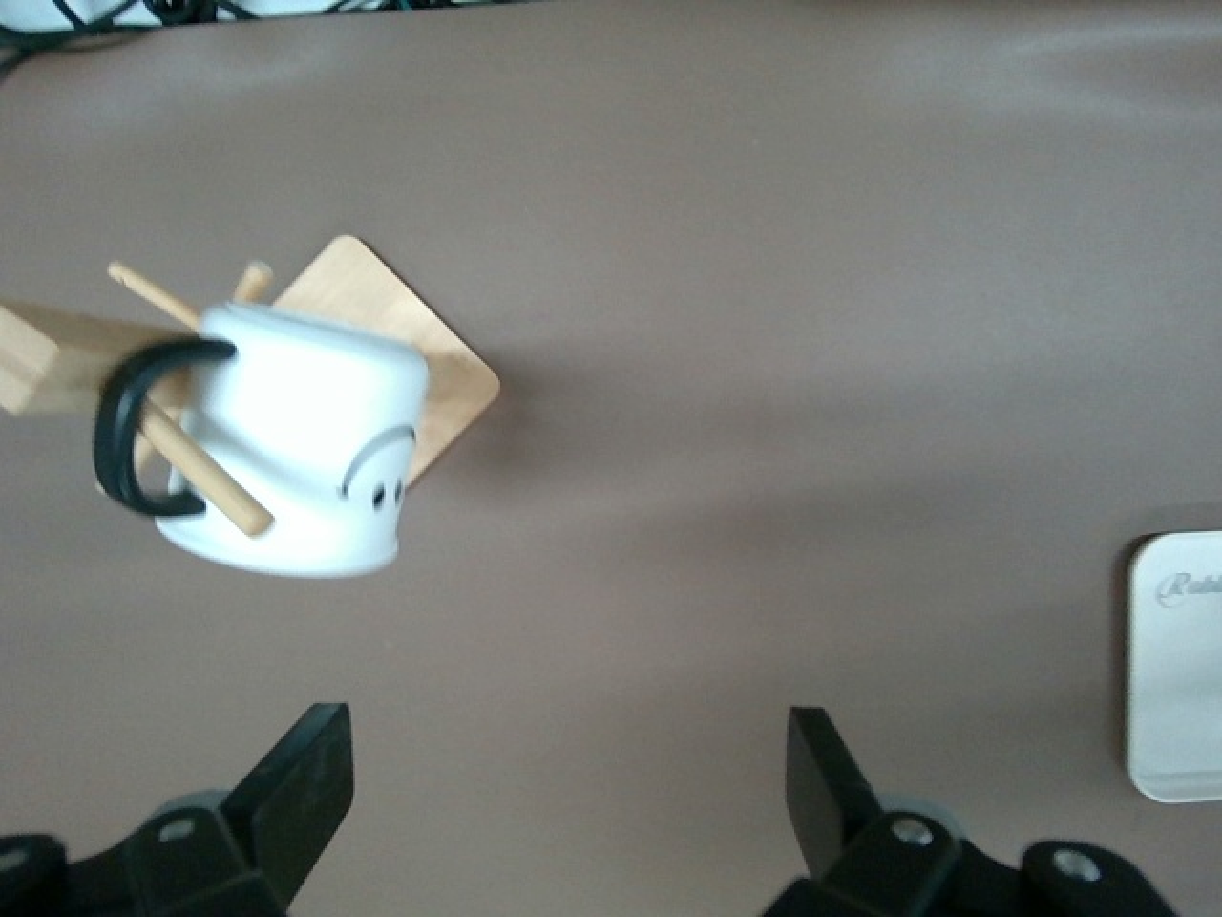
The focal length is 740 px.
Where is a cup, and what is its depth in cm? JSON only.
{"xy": [302, 405], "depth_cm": 27.4}
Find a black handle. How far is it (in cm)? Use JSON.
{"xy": [117, 425], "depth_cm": 23.8}
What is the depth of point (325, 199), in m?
0.540
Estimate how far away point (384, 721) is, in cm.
57.3
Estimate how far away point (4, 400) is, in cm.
21.9
